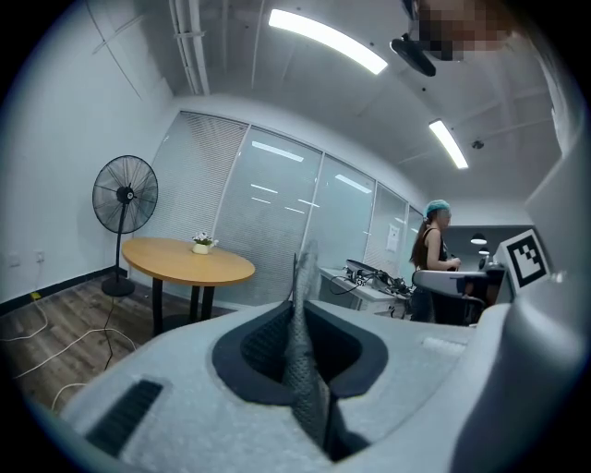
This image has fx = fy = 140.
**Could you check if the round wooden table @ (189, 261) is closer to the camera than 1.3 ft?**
Nope.

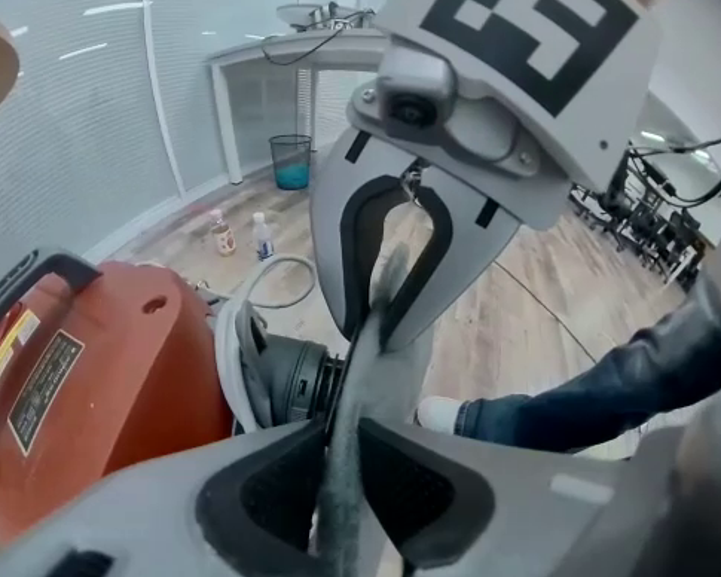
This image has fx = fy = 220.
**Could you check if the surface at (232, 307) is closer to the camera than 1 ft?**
Yep.

